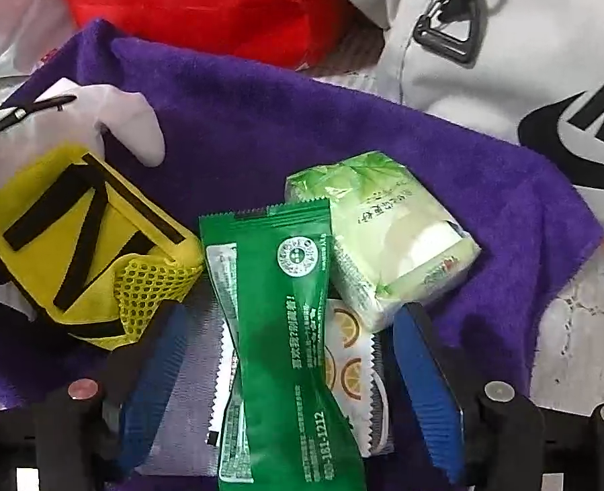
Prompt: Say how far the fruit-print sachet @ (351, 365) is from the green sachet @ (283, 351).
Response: About 2.6 centimeters

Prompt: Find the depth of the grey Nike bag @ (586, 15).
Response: About 11.7 centimeters

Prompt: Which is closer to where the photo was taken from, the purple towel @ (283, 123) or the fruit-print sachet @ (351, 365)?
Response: The fruit-print sachet

